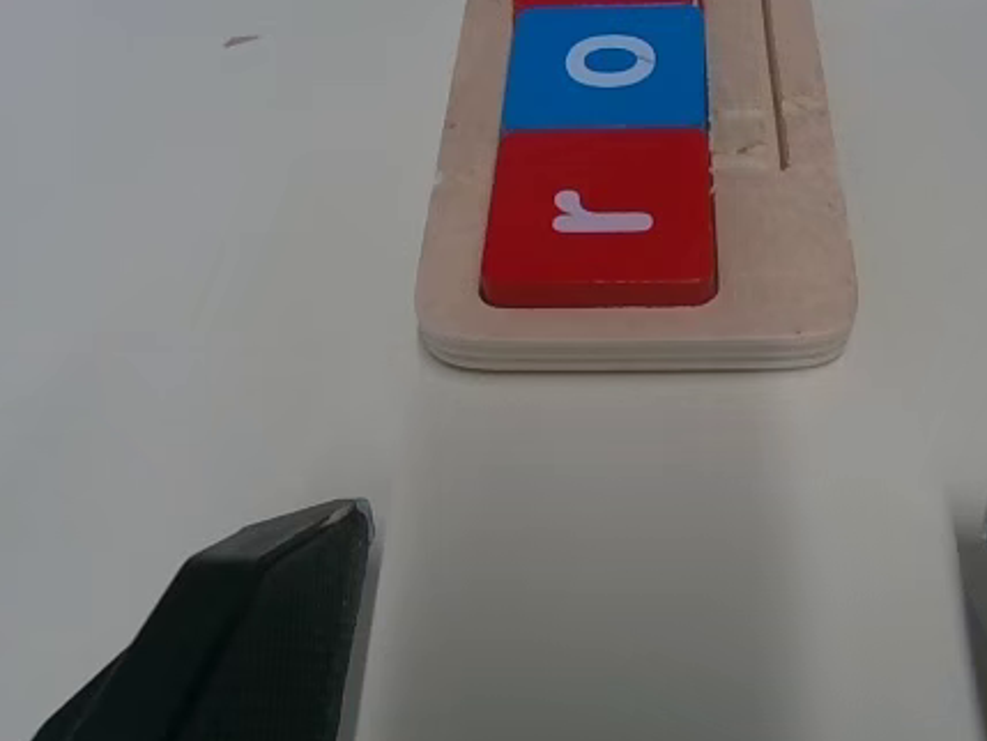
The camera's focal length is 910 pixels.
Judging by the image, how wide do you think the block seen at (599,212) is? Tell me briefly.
0.031 meters or so.
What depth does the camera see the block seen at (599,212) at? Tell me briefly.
Around 0.125 meters.
